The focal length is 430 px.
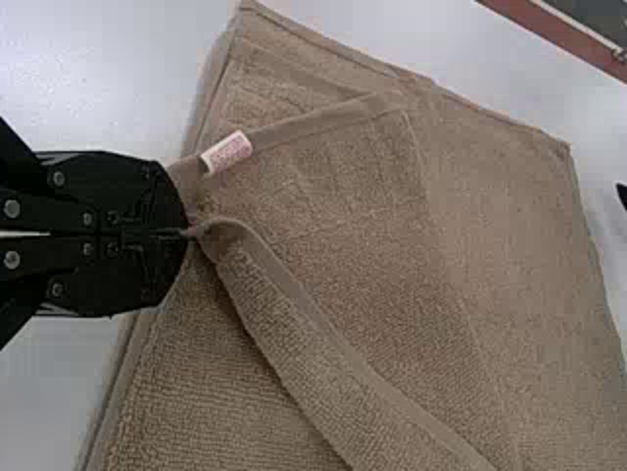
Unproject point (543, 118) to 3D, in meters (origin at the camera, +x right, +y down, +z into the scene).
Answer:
(0.234, -0.119, 0.420)

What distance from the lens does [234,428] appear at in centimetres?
19.3

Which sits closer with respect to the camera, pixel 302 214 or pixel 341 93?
pixel 302 214

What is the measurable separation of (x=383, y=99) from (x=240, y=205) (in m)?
0.154

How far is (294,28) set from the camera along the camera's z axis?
0.322 m

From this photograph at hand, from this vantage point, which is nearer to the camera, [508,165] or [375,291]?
[375,291]

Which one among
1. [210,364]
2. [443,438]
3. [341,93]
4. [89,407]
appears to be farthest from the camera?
[341,93]

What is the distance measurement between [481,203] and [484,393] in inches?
5.64

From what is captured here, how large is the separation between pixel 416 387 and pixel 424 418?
0.054ft

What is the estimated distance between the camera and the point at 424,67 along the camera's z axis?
14.86 inches

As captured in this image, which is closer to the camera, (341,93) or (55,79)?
(55,79)

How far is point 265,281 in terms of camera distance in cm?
22.3

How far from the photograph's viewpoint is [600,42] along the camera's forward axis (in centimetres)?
282.9

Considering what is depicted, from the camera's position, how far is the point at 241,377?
0.205 metres

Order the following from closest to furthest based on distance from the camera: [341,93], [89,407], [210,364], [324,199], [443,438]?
[89,407]
[210,364]
[443,438]
[324,199]
[341,93]

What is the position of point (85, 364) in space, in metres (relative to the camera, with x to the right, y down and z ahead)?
(-0.097, 0.055, 0.184)

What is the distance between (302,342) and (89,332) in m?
0.098

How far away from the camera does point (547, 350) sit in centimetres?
28.7

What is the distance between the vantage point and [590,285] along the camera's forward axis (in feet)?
1.090

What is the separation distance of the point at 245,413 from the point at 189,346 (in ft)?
0.134

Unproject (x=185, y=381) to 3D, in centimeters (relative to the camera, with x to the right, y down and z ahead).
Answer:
(-5.8, 6.6, 19.4)

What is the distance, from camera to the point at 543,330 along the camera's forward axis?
0.293m

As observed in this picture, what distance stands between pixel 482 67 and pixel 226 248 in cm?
33.8
